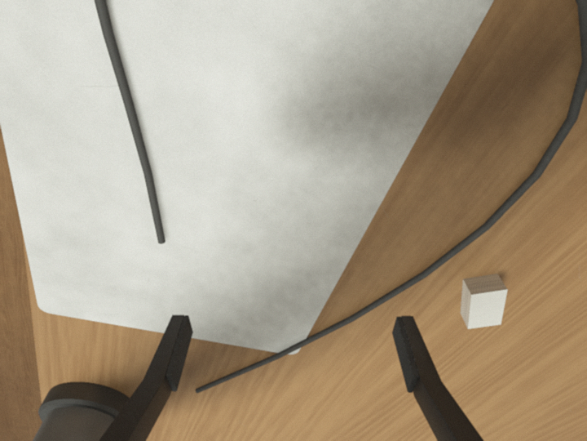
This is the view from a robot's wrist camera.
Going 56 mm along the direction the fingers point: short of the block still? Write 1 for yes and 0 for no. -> 1
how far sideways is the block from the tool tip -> Should be 138 mm to the right.
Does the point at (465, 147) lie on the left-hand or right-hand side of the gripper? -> Right for the point at (465, 147).
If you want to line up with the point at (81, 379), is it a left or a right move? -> Left for the point at (81, 379).
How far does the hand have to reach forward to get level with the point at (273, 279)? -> Still 110 mm.
